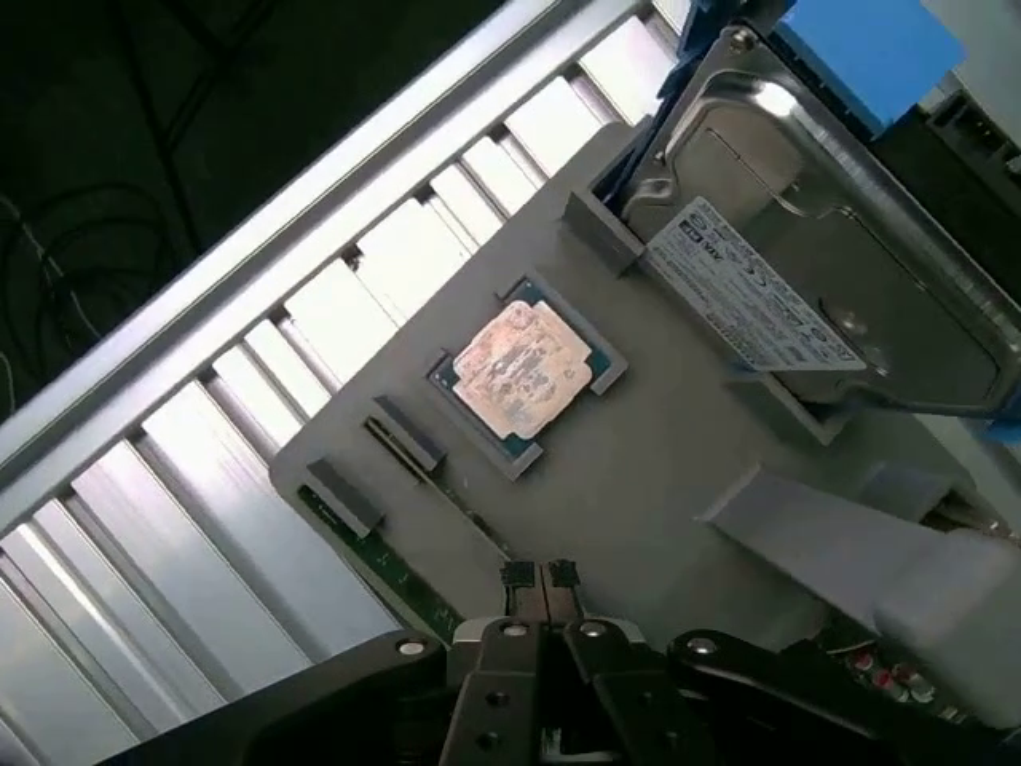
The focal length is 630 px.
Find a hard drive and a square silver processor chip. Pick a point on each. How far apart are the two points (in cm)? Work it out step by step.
Hard drive: at (768, 216), depth ≈ 14.0 cm
Square silver processor chip: at (522, 367), depth ≈ 24.1 cm
Gap in the image plane ≈ 6.1 cm
Depth gap = 24.1 - 14.0 = 10.1 cm
Total distance = √(gap in the image plane² + depth gap²) = √(6.1² + 10.1²) = 11.8 cm
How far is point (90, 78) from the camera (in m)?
1.058
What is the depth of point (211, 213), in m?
1.055
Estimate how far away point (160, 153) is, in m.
1.055
